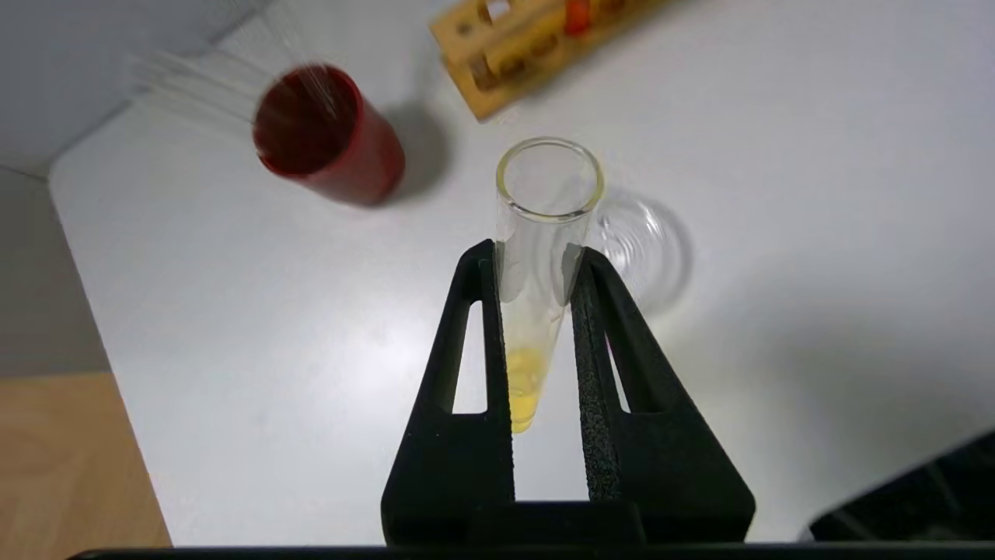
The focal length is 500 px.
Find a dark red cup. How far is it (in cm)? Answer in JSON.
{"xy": [326, 141], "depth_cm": 38.4}
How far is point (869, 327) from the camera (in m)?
0.324
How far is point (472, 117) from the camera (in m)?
0.412
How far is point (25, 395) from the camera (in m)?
1.339
